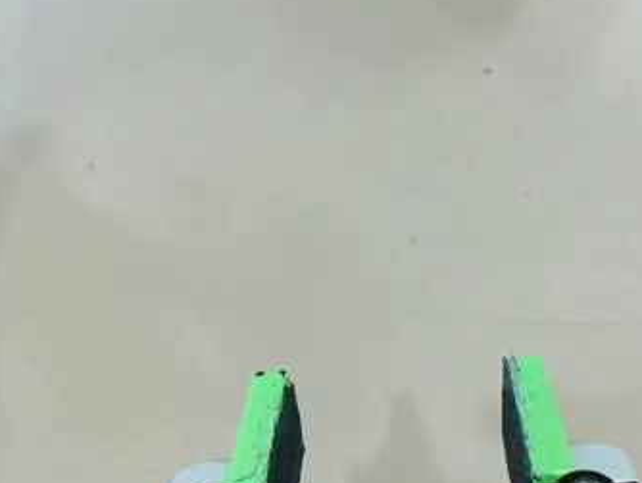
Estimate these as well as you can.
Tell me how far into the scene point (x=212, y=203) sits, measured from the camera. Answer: 31.5cm
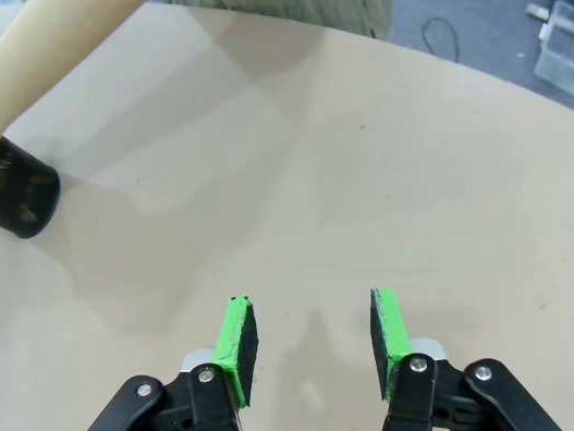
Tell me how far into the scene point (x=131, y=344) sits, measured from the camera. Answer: 28.6cm
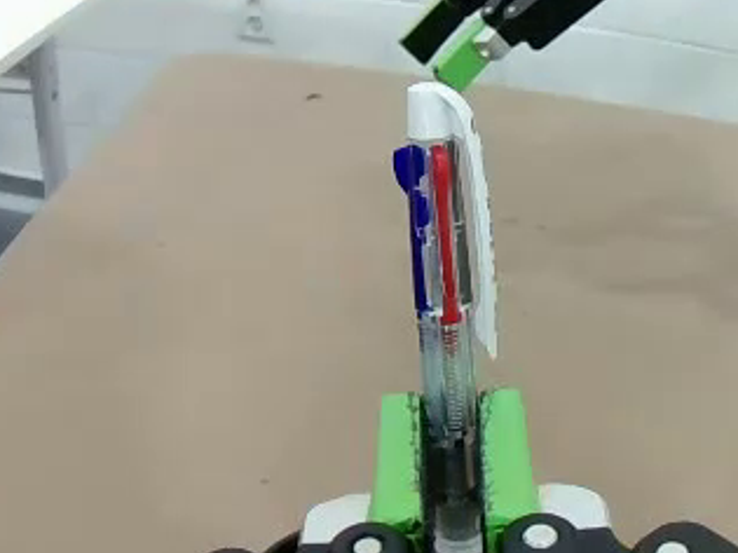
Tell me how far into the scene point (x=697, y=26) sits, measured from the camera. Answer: 150.8cm
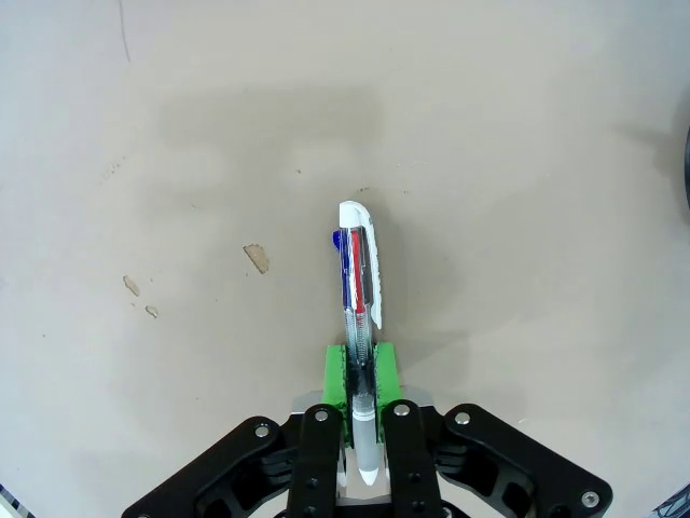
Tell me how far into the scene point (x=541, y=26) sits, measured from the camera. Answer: 11.6cm
